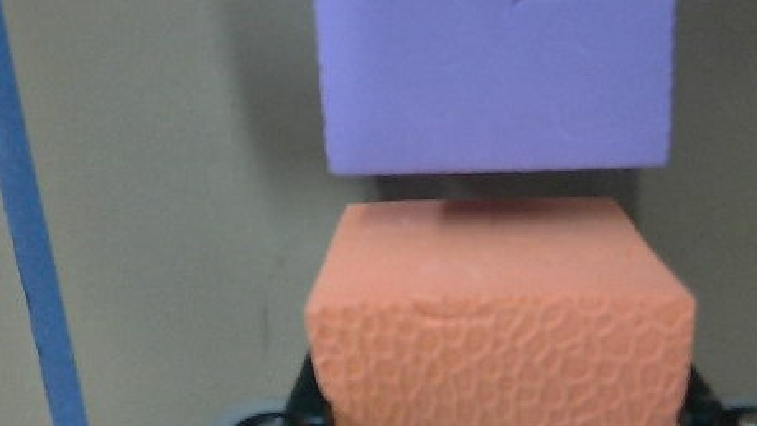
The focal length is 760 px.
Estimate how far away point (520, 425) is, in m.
0.122
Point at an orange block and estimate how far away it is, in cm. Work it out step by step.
Position in the image: (501, 342)
Opposite edges: (320, 381), (685, 381)
Size in pixels = 685 - 320 = 365 px
Real size ≈ 5.7 cm
Distance = focal length · real size / size in pixels = 760 · 5.7 / 365 = 11.9 cm
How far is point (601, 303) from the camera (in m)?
0.116
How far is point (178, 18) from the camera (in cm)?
18.5
